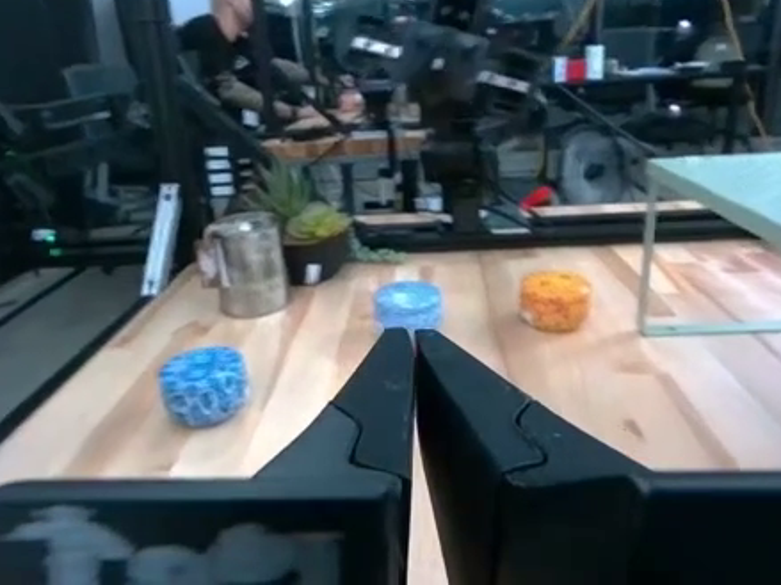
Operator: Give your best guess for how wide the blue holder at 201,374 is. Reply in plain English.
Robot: Best guess: 0.058 m.
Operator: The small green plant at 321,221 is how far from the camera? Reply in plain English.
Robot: It's about 0.662 m away.
